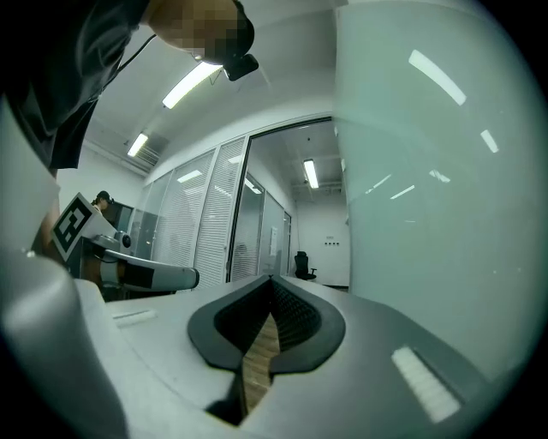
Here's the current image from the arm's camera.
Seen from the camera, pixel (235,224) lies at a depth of 951 millimetres.
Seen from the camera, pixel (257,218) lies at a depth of 1940 millimetres.
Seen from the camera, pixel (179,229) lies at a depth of 1243 millimetres.
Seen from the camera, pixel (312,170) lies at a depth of 2314 millimetres.
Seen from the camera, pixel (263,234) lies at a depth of 2043 millimetres.
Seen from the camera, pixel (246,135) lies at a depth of 1173 millimetres.
